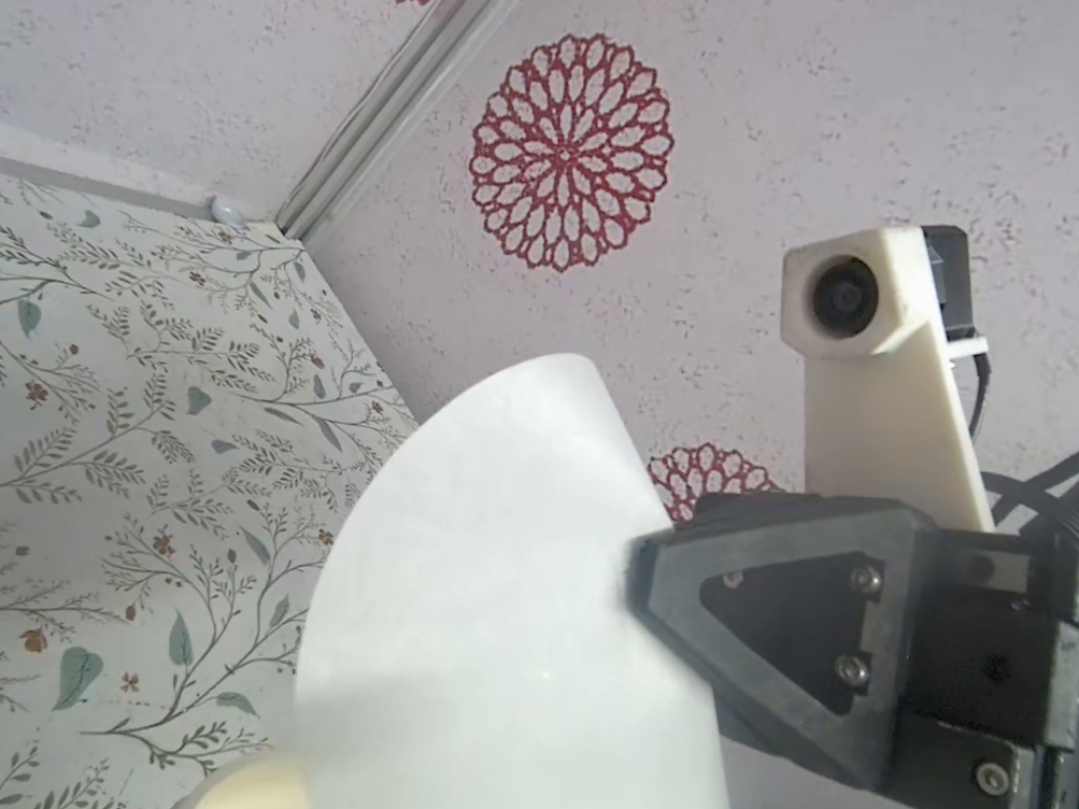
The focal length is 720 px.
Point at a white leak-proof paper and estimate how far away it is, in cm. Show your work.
Position in the image: (510, 747)
Opposite edges: (303, 761), (686, 669)
Apparent size = sqrt((686 - 303)^2 + (761 - 669)^2) = 394 px
Actual size ≈ 7.8 cm
Depth = focal length * actual size / apparent size = 720 * 7.8 / 394 = 14.3 cm
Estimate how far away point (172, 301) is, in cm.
56.4
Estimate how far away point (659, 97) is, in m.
0.676
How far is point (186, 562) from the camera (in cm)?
43.1
